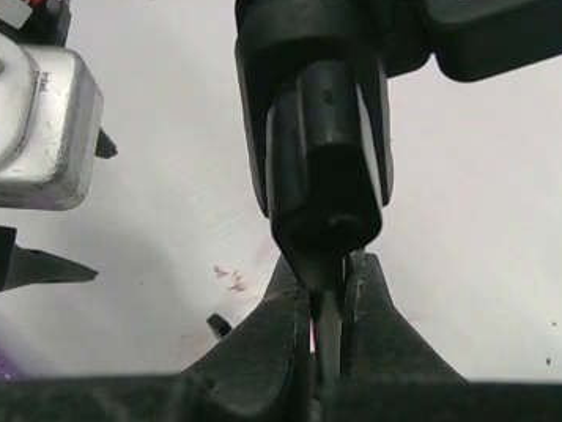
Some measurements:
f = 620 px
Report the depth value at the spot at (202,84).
18.6 in
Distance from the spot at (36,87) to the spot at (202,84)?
12.2 in
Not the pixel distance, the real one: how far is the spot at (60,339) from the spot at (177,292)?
2.8 in
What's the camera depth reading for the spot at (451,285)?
14.7 in
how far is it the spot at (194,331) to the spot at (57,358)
3.2 in
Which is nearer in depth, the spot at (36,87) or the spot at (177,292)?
the spot at (36,87)
